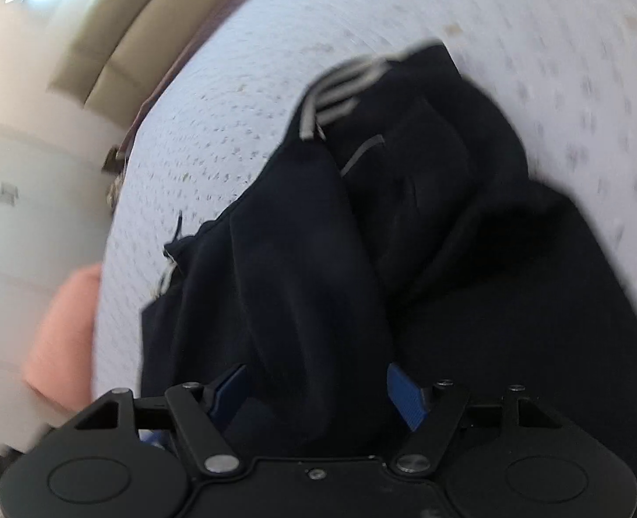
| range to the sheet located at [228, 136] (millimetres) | 522 |
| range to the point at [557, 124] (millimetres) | 185 |
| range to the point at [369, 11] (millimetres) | 400 |
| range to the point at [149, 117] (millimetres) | 1234 |
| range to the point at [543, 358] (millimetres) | 148 |
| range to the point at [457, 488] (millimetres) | 44 |
